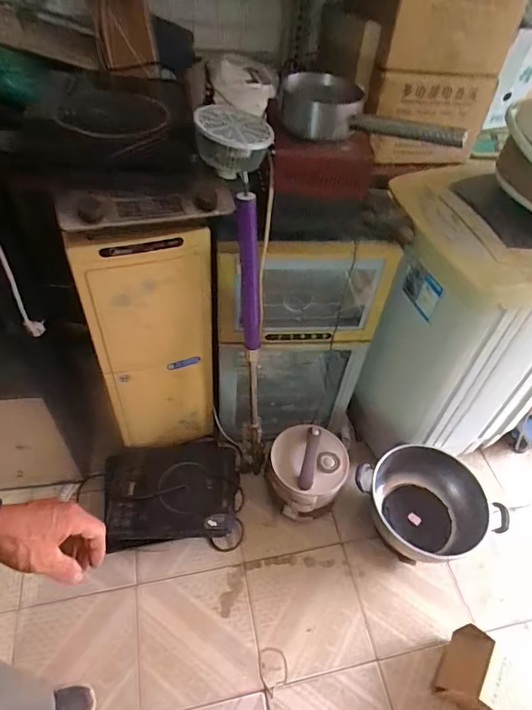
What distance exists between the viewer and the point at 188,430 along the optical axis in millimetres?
1456

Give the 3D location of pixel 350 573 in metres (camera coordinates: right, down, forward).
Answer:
(0.245, 0.633, 1.308)

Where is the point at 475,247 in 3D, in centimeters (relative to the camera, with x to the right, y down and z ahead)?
(47.4, -24.2, 102.1)

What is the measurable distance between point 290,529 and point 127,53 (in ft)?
4.379

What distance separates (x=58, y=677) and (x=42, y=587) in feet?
0.710

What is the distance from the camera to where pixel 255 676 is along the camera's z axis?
44.86 inches

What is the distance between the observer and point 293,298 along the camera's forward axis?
3.598ft

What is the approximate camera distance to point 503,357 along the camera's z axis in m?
1.126

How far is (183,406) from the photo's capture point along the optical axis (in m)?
1.354

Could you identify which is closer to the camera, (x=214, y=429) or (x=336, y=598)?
(x=336, y=598)

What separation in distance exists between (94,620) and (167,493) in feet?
1.179

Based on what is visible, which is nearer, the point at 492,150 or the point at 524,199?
the point at 524,199

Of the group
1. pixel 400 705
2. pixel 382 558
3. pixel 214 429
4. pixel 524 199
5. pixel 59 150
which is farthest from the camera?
pixel 214 429

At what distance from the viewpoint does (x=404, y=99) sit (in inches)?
43.30

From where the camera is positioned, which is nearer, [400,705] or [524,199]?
[524,199]

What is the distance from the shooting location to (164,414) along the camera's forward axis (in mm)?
1363

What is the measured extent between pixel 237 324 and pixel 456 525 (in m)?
0.858

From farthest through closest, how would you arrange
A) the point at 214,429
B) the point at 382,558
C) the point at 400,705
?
the point at 214,429
the point at 382,558
the point at 400,705

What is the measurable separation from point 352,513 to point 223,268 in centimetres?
87.9

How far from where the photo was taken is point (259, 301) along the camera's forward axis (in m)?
1.066

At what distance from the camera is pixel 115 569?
4.102ft

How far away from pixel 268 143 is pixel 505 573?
4.506ft

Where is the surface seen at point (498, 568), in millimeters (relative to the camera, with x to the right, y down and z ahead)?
(703, 646, 1366)
